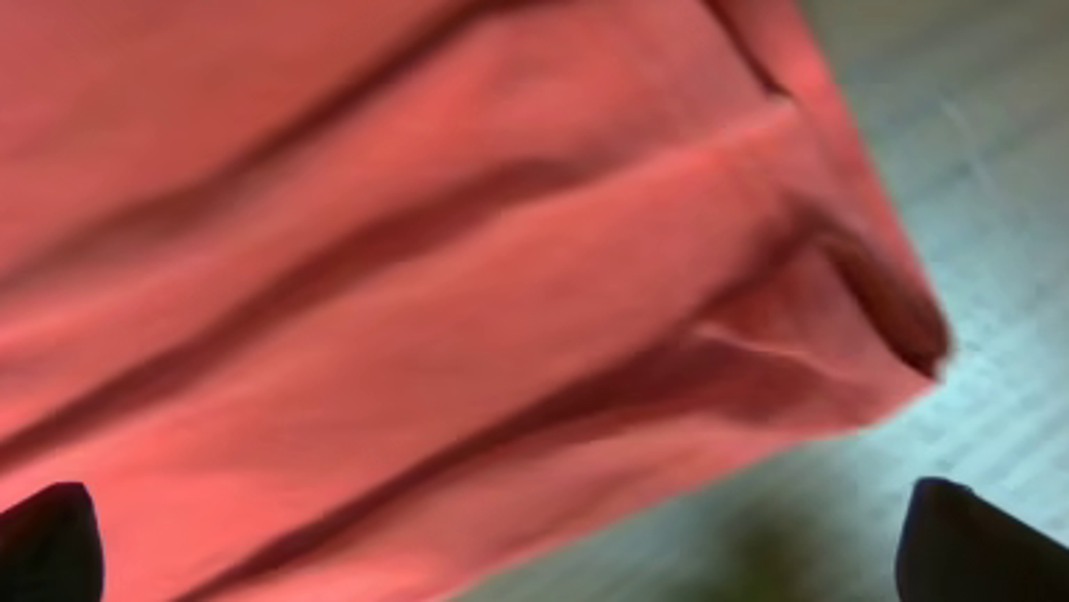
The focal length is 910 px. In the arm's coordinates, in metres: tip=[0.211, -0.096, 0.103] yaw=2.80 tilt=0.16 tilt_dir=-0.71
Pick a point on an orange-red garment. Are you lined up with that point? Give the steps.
Orange-red garment: pixel (238, 160)
Going straight down, the gripper lands at: (572, 190)
Offset right in the image: about -0.080 m
Offset up in the image: about 0.002 m
Image right, in the arm's axes = (cos(yaw), sin(yaw)) = (cos(2.80), sin(2.80)) = (-0.942, 0.335)
Image up, in the arm's axes = (-sin(yaw), cos(yaw)) = (-0.335, -0.942)
Move = offset right * image right + offset up * image up = -0.080 * (-0.942, 0.335) + 0.002 * (-0.335, -0.942) = (0.075, -0.029) m
Target = tip + move = (0.211, -0.096) + (0.075, -0.029) = (0.286, -0.125) m
Distance to move = sqrt(0.075^2 + (-0.029)^2) = 0.080 m
Lined up (within 0.02 m)? 0.080 >= 0.02, so no
